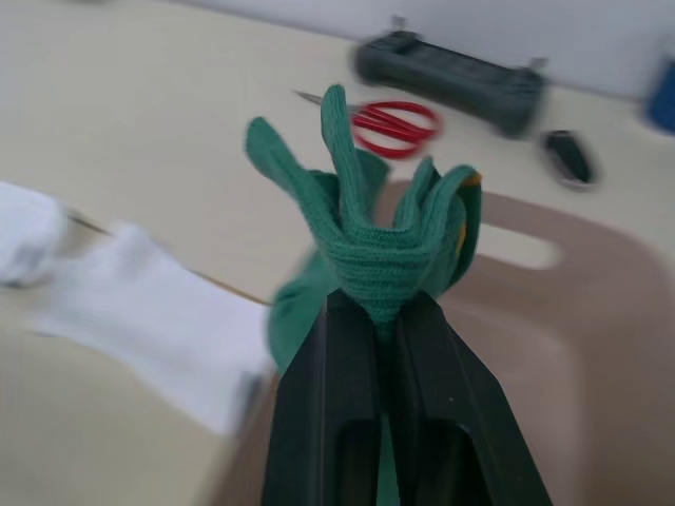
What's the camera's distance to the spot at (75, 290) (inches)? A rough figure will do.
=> Around 12 inches
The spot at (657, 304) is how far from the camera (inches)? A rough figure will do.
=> Around 8 inches
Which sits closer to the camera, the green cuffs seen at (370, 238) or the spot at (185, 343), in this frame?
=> The green cuffs seen at (370, 238)
